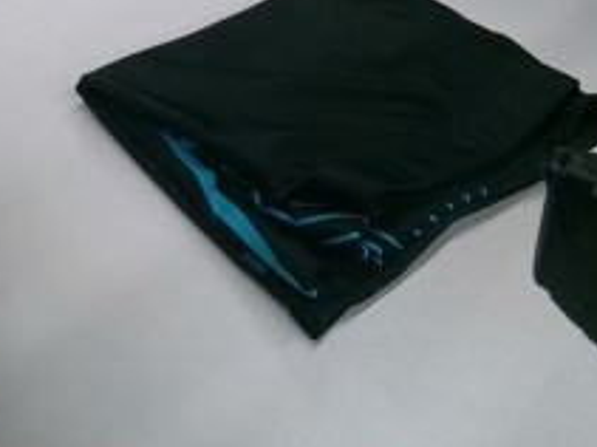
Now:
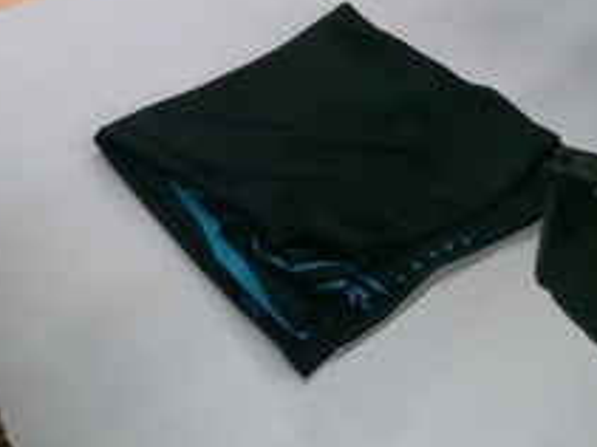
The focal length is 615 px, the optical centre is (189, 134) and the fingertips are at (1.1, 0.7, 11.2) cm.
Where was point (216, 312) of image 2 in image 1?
[215, 271]
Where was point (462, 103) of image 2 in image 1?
[474, 48]
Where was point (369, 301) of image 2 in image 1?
[383, 256]
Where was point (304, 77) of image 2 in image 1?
[304, 23]
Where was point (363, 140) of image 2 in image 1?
[370, 87]
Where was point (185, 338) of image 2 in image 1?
[181, 299]
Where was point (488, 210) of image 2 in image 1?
[506, 160]
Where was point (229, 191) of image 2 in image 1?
[227, 140]
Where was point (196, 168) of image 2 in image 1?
[190, 116]
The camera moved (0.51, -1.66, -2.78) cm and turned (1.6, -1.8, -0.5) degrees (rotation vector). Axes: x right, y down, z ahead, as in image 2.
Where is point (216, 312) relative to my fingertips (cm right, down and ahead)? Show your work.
Match in image 1: (215, 271)
Lens distortion: small
Without the rotation = (215, 271) rotated by (-1.6, 1.8, 0.5) degrees = (233, 290)
Shift in y = 290 − 312 = -22 px
Pixels from centre = 290 − 134 = 156 px
Depth = (focal length × move down − pixels from centre × move ahead) ÷ shift = (615 × (-1.66) − 156 × (-2.78)) ÷ (-22) = (-1020.9 − (-433.68)) ÷ (-22) = -587.22 ÷ (-22) = 26.7 cm
Right of the camera = (x − centre x) × depth ÷ focal length = (216 − 189) × 26.7 ÷ 615 = 1.2 cm
Down from the camera = (y − centre y) × depth ÷ focal length = (312 − 134) × 26.7 ÷ 615 = 7.7 cm
Offset = (right, down, depth) − fingertips = (1.2, 7.7, 26.7) − (1.1, 0.7, 11.2) = (0.1, 7.0, 15.5) cm
Between the fingers? no
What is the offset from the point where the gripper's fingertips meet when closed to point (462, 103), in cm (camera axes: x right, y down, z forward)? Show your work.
Match in image 1: (474, 48)
Lens distortion: small
Without the rotation = (474, 48) rotated by (-1.6, 1.8, 0.5) degrees = (497, 67)
Shift in y = 67 − 103 = -36 px
Pixels from centre = 67 − 134 = -67 px
Depth = (focal length × move down − pixels from centre × move ahead) ÷ shift = (615 × (-1.66) − (-67) × (-2.78)) ÷ (-36) = (-1020.9 − 186.26) ÷ (-36) = -1207.16 ÷ (-36) = 33.5 cm
Right of the camera = (x − centre x) × depth ÷ focal length = (462 − 189) × 33.5 ÷ 615 = 14.9 cm
Down from the camera = (y − centre y) × depth ÷ focal length = (103 − 134) × 33.5 ÷ 615 = -1.7 cm
Offset = (right, down, depth) − fingertips = (14.9, -1.7, 33.5) − (1.1, 0.7, 11.2) = (13.8, -2.4, 22.3) cm
Between the fingers? no
